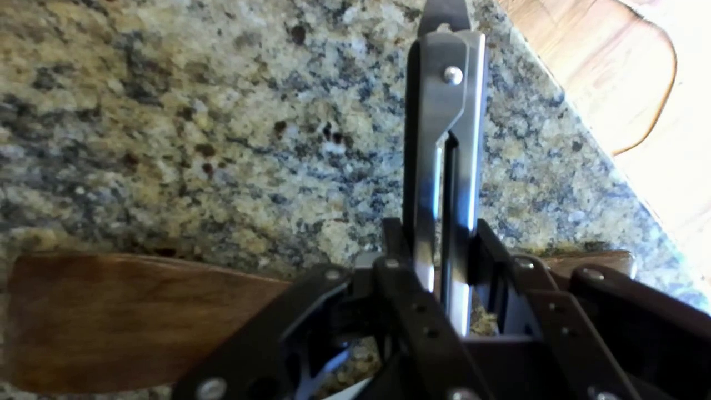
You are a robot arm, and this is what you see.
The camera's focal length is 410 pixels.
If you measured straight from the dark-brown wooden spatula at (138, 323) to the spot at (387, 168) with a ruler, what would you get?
13.4 cm
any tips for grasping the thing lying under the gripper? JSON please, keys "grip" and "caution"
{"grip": "close the jaws across the narrow handle part", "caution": "it lies flat, so come down gently and don't hit the surface below"}
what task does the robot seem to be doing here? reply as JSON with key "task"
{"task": "reaching over a brown wooden spatula, probably to pick it up"}
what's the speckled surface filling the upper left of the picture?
It's a granite counter.
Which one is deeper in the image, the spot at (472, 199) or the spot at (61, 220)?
The spot at (61, 220)
